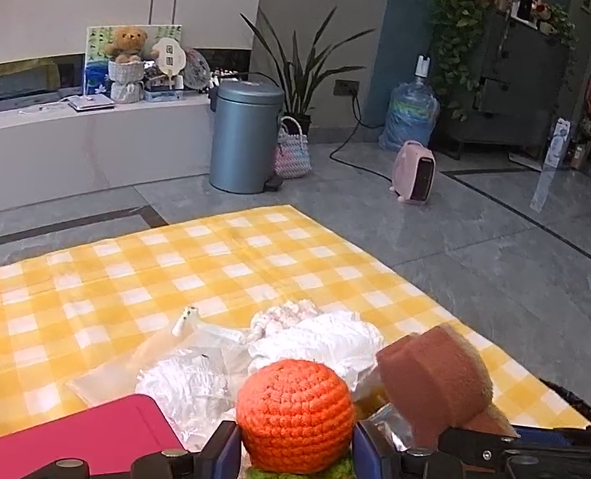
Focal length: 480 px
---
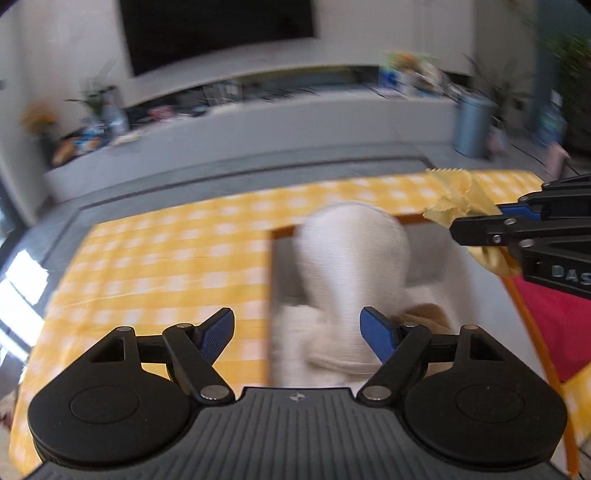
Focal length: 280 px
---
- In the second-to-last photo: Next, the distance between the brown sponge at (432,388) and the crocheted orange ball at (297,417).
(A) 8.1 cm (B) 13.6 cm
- (B)
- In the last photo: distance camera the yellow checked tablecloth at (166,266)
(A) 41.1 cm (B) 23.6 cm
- (A)
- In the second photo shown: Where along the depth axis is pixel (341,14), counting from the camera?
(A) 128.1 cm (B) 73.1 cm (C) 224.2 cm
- (A)
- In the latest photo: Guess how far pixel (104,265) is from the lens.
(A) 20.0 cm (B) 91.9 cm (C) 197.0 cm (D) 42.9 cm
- (D)
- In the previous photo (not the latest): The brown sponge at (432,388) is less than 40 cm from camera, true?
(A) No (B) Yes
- (B)
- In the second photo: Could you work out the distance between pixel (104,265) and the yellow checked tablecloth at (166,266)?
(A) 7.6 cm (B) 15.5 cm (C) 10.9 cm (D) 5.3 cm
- (B)
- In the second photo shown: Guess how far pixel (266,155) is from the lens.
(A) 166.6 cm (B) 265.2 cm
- (A)
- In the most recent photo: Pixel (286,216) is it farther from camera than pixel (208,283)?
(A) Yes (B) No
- (A)
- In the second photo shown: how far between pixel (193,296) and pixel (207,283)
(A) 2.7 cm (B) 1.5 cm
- (A)
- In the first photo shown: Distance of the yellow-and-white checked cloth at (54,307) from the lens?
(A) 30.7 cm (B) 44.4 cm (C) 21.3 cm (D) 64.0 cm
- (B)
